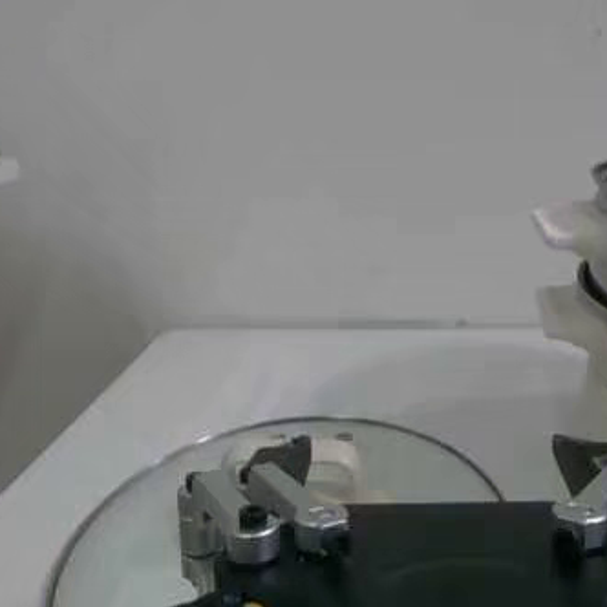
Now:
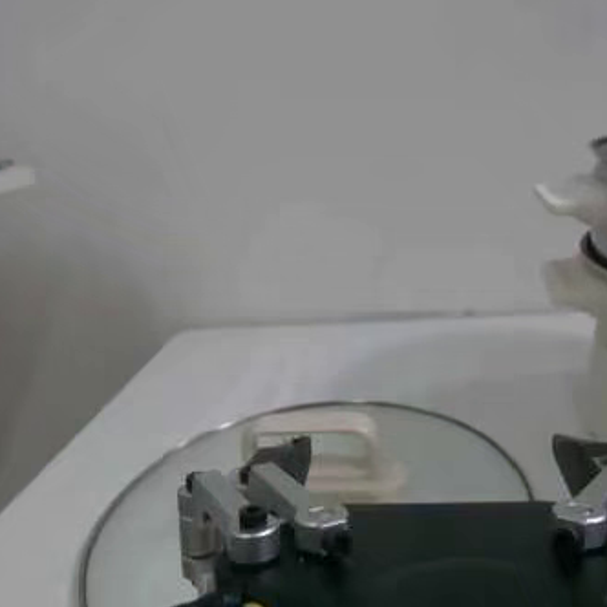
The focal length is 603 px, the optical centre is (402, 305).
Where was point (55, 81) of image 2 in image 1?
[46, 72]
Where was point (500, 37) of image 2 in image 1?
[504, 46]
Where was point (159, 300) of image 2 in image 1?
[147, 300]
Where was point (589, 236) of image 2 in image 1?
[587, 267]
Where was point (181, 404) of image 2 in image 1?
[164, 414]
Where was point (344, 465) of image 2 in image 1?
[324, 495]
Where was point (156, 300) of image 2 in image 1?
[144, 300]
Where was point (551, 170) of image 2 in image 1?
[551, 184]
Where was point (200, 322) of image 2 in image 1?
[188, 323]
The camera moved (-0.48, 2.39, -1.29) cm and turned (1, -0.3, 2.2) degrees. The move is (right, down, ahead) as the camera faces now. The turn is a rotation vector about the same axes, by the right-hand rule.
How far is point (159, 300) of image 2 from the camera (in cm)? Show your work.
Same point in image 1: (147, 300)
Lens distortion: small
Corrected for the turn = (147, 300) rotated by (-1, 0.3, -2.2) degrees = (151, 320)
Disparity in y = 320 - 300 = 20 px
Pixels from centre = 320 - 305 = 15 px
Depth = (focal length · move down - pixels from centre · move ahead) / disparity = (603 · 2.39 - 15 · (-1.29)) / 20 = (1441.17 - (-19.35)) / 20 = 1460.52 / 20 = 73.0 cm
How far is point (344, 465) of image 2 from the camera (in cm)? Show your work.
Same point in image 1: (324, 495)
Lens distortion: small
Corrected for the turn = (324, 495) rotated by (-1, 0.3, -2.2) degrees = (334, 509)
Disparity in y = 509 - 465 = 44 px
Pixels from centre = 509 - 305 = 204 px
Depth = (focal length · move down - pixels from centre · move ahead) / disparity = (603 · 2.39 - 204 · (-1.29)) / 44 = (1441.17 - (-263.16)) / 44 = 1704.33 / 44 = 38.7 cm
